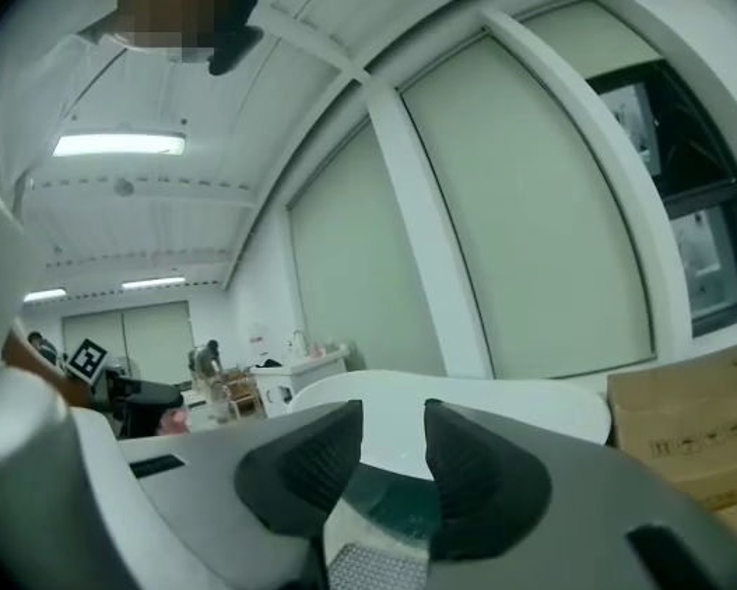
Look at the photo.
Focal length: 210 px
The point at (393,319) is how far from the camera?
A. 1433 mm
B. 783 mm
A
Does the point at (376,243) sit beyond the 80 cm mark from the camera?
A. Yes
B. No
A
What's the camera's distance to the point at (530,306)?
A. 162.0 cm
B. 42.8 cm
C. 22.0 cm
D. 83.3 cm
D
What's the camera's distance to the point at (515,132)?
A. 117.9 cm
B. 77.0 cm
B
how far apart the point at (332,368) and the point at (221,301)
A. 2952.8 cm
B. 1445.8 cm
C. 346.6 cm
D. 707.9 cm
C
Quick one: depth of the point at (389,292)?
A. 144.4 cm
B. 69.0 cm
A
